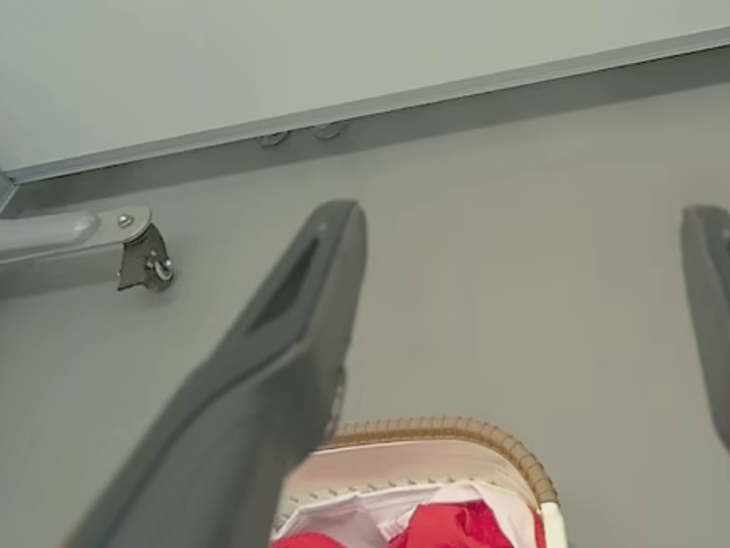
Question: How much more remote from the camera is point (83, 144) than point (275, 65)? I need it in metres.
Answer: Approx. 0.124 meters

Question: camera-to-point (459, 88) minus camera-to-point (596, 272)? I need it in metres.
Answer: Approx. 0.117 meters

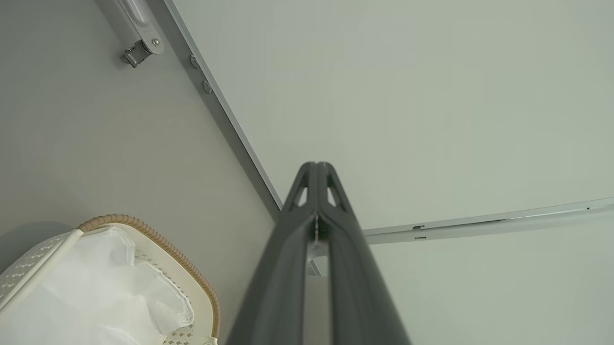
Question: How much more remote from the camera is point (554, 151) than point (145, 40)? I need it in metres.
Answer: Approx. 0.122 meters

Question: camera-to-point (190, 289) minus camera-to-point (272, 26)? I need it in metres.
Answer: Approx. -0.115 meters

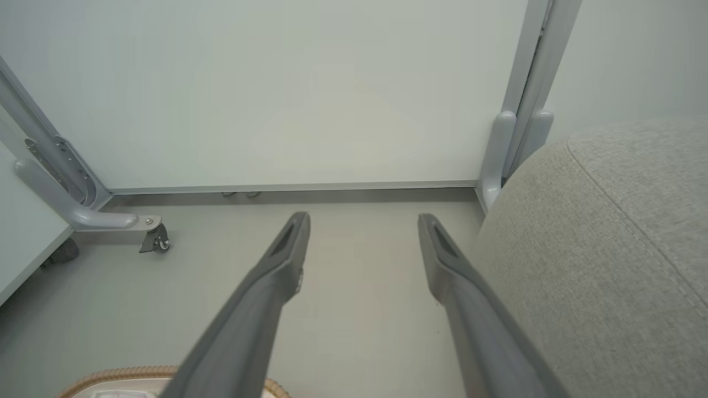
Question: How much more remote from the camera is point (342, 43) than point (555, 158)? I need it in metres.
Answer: Approx. 0.189 meters

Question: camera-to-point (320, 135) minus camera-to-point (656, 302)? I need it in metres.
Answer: Approx. 0.406 meters

